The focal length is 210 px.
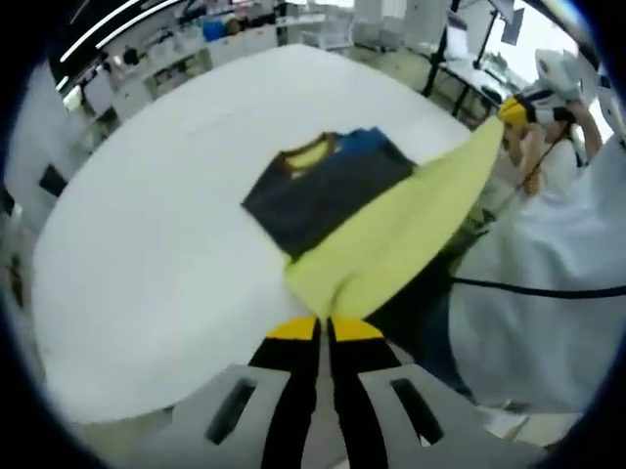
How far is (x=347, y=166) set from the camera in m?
0.398

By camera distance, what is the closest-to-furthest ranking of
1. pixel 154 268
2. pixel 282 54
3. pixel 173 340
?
1. pixel 173 340
2. pixel 154 268
3. pixel 282 54

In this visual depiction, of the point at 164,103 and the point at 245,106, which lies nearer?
the point at 245,106

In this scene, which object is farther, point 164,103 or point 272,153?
point 164,103

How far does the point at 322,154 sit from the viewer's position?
417mm

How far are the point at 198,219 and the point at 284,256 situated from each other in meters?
0.192

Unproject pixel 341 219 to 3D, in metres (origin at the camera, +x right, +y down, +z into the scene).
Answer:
(0.034, -0.017, 0.347)

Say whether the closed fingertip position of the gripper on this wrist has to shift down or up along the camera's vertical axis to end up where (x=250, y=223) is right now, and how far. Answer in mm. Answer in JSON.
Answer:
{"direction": "up", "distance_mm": 62}

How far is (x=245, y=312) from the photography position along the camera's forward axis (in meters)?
0.283

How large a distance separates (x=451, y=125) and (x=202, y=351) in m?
0.841

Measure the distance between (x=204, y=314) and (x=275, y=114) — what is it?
50.0 centimetres

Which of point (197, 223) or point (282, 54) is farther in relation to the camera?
point (282, 54)

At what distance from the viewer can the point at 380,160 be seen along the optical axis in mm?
409

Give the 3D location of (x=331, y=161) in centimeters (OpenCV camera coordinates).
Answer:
(1.9, -13.7, 40.3)

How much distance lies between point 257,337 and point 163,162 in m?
0.506

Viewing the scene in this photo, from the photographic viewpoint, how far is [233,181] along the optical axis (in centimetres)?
39.0

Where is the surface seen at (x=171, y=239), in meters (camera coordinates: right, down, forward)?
(-0.294, 0.020, 0.331)

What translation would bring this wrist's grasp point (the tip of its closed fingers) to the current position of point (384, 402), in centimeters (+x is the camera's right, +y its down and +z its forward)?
(2.2, 0.2, -8.0)

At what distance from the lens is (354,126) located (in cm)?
46.8

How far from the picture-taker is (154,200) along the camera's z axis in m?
0.372

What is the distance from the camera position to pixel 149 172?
41.4 cm

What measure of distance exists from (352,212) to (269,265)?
16.4cm

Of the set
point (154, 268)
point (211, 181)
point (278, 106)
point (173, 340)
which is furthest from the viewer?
point (278, 106)

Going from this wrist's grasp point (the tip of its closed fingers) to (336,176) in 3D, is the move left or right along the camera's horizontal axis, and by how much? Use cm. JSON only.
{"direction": "right", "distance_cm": 3.2}

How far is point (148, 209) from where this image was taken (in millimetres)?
362

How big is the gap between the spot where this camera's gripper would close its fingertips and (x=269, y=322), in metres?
0.191

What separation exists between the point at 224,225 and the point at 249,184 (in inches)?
3.81
